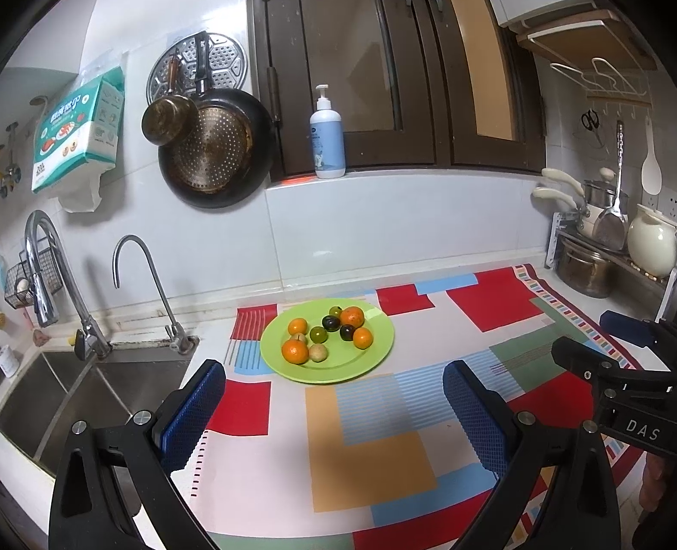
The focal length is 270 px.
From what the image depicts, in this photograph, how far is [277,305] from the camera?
0.519 metres

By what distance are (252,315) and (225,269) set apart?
110mm

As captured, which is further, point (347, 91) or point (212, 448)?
point (347, 91)

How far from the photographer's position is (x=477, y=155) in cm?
52.6

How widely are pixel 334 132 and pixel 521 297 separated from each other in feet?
1.664

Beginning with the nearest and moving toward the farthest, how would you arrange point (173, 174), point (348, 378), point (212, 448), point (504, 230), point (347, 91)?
point (212, 448) < point (348, 378) < point (173, 174) < point (347, 91) < point (504, 230)

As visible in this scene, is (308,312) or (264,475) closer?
(264,475)

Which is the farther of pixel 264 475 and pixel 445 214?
pixel 445 214

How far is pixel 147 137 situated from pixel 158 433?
17.10 inches

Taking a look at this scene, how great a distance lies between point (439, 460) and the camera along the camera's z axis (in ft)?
0.708

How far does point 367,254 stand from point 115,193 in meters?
0.562

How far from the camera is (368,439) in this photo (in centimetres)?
25.5

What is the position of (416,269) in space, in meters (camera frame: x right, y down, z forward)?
(0.165, -0.013, 0.544)

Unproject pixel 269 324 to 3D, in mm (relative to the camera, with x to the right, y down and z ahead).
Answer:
(-123, 88, 453)

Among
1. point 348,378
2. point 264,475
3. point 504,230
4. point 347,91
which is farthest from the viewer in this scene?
point 504,230

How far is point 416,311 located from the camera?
48.2cm

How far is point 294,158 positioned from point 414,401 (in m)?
0.478

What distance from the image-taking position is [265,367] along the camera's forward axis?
38.2 cm

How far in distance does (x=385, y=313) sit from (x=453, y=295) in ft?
0.514

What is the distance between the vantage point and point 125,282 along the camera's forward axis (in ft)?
1.551

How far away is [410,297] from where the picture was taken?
517 millimetres

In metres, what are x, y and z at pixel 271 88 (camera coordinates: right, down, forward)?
(-0.129, -0.368, 0.413)

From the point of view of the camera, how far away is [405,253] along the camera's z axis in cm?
53.8
